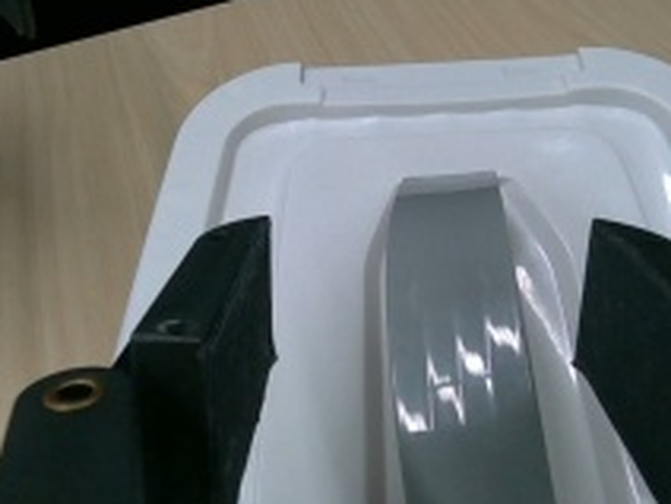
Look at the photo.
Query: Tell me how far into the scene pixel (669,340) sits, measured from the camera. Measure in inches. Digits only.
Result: 3.1
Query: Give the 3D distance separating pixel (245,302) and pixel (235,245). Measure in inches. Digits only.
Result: 0.4
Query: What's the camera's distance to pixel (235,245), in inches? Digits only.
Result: 3.7
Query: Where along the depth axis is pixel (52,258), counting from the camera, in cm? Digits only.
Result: 36.2
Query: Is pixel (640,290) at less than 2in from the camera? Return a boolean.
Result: false
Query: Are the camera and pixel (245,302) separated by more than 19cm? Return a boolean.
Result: false
